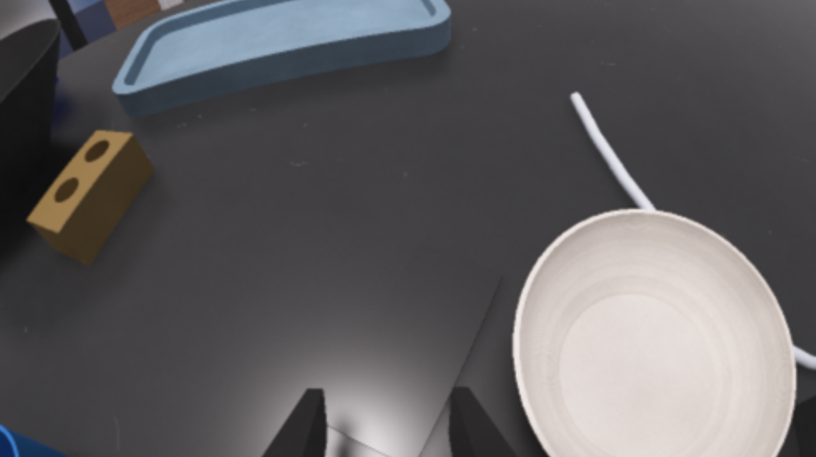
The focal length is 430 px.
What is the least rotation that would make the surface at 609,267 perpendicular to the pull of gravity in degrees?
~46°

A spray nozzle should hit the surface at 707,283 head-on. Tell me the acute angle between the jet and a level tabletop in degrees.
~41°

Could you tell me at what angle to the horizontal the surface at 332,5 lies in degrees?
~0°

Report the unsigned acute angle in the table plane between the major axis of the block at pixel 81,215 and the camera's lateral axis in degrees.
~75°

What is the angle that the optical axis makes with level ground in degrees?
~54°

